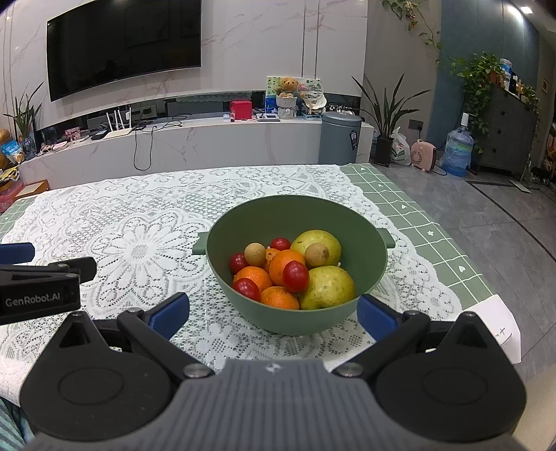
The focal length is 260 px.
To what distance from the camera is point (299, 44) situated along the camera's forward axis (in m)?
1.455

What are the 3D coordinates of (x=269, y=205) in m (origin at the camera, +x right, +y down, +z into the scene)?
(-0.007, -0.037, 0.347)

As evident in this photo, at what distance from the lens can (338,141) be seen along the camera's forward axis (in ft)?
4.750

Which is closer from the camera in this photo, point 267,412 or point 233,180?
point 267,412

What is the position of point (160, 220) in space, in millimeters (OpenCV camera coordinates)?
(-206, -23, 441)

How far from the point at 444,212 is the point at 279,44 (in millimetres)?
1539

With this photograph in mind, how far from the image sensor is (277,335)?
0.879 ft

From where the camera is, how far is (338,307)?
7.92 inches

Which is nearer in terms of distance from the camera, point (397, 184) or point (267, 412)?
point (267, 412)

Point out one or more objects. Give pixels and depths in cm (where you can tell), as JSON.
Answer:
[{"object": "white paper note", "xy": [500, 323]}, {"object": "green checked table cover", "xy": [417, 215], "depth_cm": 47.9}, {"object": "green bowl", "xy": [295, 215], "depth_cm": 35.7}]

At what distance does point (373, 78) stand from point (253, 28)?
0.973 meters

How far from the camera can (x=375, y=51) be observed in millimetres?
1518

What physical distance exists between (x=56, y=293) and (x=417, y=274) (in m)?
0.412

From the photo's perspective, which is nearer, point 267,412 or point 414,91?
point 267,412

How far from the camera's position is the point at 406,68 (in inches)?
63.23

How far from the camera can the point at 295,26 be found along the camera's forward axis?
136.7 centimetres

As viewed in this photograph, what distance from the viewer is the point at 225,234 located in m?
0.306

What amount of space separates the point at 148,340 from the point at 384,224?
0.451 metres
